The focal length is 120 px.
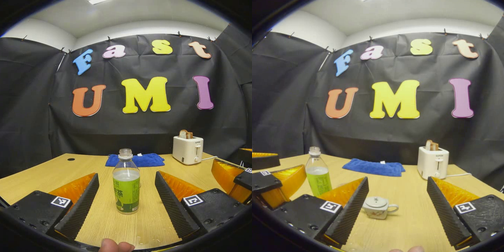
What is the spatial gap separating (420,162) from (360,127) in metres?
0.521

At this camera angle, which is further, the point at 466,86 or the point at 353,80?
the point at 353,80

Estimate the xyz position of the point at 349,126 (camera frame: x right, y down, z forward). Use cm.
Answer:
(-22.6, 0.1, 95.4)

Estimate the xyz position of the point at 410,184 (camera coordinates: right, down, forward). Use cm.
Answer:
(13.9, 29.1, 47.1)

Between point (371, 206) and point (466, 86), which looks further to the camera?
point (466, 86)

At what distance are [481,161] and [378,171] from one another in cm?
66.9

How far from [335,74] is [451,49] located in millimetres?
1164

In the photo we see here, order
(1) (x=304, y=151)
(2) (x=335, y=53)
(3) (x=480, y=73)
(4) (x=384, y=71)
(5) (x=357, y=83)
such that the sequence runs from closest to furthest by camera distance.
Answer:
(3) (x=480, y=73) → (4) (x=384, y=71) → (5) (x=357, y=83) → (1) (x=304, y=151) → (2) (x=335, y=53)

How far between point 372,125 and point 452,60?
2.758 feet

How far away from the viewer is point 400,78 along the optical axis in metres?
0.848

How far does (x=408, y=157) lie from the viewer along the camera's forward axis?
77.5 cm

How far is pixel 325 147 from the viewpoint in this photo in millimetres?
1052

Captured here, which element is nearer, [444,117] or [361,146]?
[444,117]

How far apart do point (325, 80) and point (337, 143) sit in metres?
0.820

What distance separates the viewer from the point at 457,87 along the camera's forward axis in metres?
0.641

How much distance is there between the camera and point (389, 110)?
2.753 feet

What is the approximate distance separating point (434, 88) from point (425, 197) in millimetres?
729

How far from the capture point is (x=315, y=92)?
122.5 cm

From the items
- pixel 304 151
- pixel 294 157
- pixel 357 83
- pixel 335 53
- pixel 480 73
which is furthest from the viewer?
pixel 335 53

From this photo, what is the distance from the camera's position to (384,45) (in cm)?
100.0

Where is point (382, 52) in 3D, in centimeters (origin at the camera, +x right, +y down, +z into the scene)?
(1.4, -81.5, 98.4)

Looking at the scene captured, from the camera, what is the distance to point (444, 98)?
681 millimetres

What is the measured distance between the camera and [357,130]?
0.921 m
